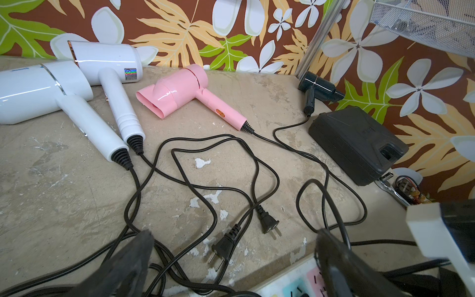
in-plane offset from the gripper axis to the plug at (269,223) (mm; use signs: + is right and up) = 54, -134
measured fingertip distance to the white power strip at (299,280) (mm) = 179
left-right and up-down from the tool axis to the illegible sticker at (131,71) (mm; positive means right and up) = -226, 60
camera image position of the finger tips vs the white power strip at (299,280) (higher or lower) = higher
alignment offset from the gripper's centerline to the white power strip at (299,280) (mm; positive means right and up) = 81, -150
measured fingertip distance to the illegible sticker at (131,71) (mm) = 402
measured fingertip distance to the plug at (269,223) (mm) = 188
